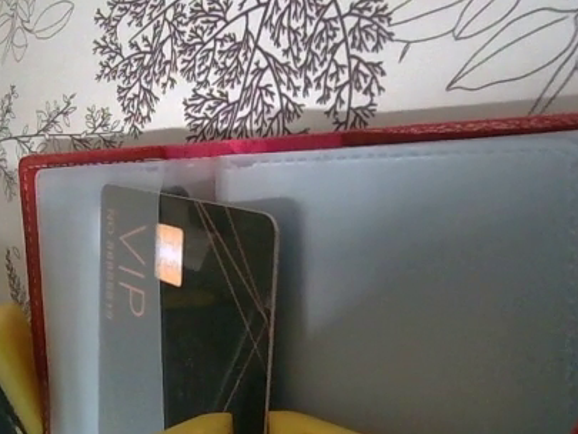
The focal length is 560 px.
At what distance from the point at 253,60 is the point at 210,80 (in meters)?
0.012

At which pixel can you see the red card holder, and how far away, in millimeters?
(454, 297), 82 millimeters

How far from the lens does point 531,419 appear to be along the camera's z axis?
0.252ft

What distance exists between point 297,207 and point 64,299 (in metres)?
0.077

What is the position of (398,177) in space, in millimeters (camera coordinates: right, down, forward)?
(16, -6, 86)

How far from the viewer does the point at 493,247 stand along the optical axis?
0.257ft

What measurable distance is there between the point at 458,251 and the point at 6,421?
11.1 centimetres

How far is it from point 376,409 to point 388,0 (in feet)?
0.214

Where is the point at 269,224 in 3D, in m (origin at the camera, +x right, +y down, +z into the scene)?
(-0.004, 0.001, 0.096)

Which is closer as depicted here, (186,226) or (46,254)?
(186,226)

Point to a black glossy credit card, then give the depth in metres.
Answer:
(211, 311), 0.106 metres

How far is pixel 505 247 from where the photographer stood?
0.077 metres

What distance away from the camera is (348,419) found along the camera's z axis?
0.306 feet

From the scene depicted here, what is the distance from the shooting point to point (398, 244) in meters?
0.086

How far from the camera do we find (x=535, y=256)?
75 mm

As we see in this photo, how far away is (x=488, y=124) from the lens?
0.082m

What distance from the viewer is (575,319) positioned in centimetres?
7.3

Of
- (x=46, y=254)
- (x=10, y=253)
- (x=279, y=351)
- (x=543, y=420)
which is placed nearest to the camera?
(x=543, y=420)

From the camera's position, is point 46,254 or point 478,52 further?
point 46,254
